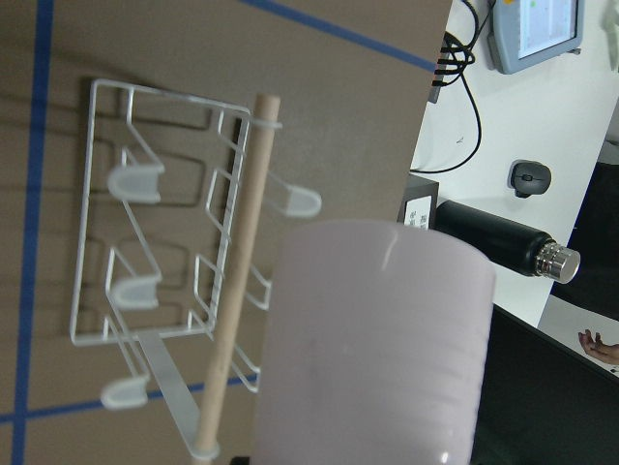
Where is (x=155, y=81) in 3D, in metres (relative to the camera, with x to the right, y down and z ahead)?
(-0.128, -0.123, 0.369)

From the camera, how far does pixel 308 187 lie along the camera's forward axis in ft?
1.592

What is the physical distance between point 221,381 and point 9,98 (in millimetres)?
252

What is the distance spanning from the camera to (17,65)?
31.7 centimetres

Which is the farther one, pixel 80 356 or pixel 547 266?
pixel 547 266

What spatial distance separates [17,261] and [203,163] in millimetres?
169

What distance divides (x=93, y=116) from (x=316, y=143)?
216mm

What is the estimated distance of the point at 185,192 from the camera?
41.1 centimetres

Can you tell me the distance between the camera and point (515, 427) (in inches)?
21.30

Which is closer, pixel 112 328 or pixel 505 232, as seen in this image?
pixel 112 328

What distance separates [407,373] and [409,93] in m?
0.466

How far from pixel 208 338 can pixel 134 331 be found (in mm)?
79

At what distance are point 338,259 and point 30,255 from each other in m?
0.337

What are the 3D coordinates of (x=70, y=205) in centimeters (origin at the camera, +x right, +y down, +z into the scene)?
(-19.6, -2.0, 36.4)

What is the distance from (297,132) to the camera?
18.00 inches

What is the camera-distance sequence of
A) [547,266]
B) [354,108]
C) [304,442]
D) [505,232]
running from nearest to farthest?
1. [304,442]
2. [354,108]
3. [547,266]
4. [505,232]

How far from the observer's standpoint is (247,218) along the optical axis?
259 millimetres

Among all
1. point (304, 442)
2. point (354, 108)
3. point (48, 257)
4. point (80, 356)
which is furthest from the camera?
point (354, 108)

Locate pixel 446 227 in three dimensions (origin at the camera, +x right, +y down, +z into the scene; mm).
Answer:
(225, -6, 742)

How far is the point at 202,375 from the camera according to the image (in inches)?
19.14

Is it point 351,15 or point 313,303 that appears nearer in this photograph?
point 313,303

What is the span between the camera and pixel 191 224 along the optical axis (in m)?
0.424

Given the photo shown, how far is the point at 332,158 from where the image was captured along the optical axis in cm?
49.0
